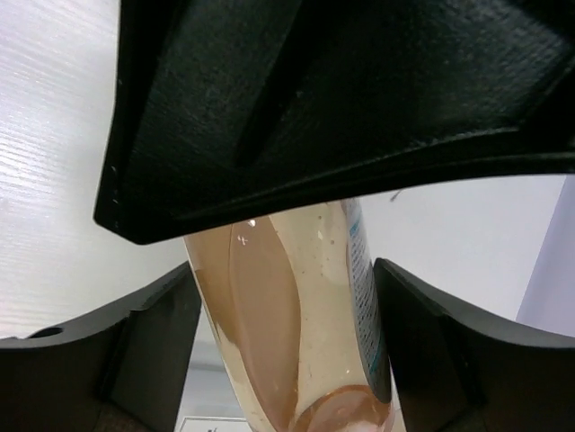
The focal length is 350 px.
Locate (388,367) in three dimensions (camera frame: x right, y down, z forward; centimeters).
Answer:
(3.4, 5.1, 12.1)

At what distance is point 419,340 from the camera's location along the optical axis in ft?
0.319

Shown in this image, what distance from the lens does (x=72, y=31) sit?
0.671 feet

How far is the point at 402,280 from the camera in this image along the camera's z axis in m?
0.114

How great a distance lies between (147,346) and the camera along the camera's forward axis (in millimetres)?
91

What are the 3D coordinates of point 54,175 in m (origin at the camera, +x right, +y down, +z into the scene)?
(-0.146, -0.027, 0.214)

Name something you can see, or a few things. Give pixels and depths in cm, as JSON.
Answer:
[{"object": "tube", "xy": [287, 315], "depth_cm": 10.1}]

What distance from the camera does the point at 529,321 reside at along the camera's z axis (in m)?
0.528

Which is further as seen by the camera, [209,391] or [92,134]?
[209,391]

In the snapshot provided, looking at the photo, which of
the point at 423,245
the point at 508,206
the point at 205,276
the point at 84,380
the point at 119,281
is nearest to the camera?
the point at 84,380

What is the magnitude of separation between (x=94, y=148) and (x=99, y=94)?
3.4 centimetres

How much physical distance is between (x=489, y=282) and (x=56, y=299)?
49.0 cm

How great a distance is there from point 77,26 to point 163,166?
0.665 ft

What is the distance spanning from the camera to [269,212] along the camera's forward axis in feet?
0.207

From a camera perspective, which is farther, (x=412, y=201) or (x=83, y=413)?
(x=412, y=201)

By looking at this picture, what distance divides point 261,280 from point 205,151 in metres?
0.047

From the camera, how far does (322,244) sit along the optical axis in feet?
0.315

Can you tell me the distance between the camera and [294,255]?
0.097 m
